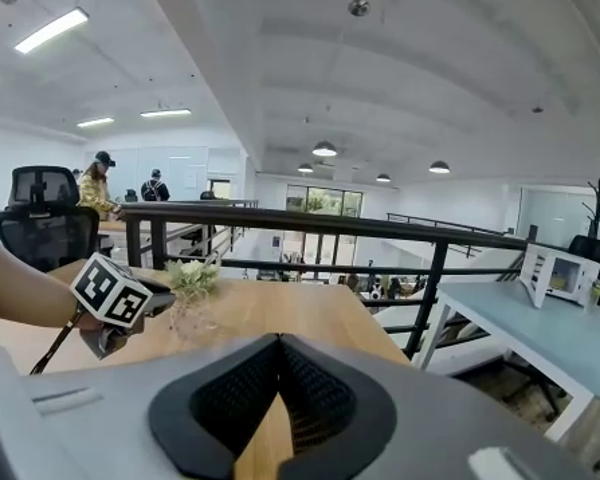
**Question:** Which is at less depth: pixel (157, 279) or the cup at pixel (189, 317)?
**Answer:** The cup at pixel (189, 317)

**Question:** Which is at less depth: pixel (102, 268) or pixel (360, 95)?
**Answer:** Pixel (102, 268)

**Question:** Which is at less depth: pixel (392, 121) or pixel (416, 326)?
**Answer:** Pixel (416, 326)

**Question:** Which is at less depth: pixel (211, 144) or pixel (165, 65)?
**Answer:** Pixel (165, 65)

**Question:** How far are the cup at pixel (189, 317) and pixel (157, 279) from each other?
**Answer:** 0.29 m

